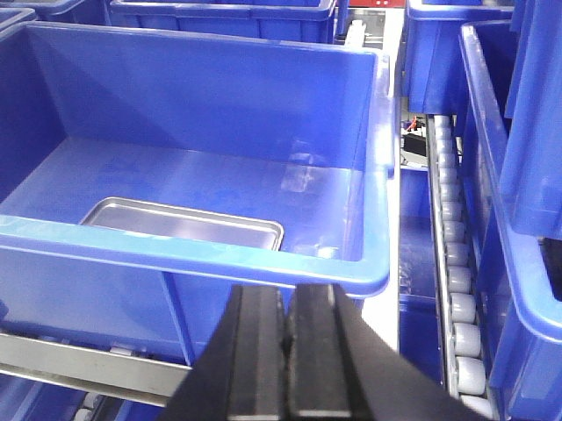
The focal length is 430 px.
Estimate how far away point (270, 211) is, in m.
0.542
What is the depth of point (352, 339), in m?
0.088
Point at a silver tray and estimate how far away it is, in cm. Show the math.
Location: (176, 224)
Edges: (92, 209), (282, 239)
Apparent size = sqrt((282 - 92)^2 + (239 - 209)^2) = 192 px
Real size: about 23.6 cm
Depth = focal length * real size / apparent size = 430 * 23.6 / 192 = 52.9 cm
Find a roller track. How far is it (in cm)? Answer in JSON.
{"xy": [457, 289], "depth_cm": 45.7}
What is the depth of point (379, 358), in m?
0.081
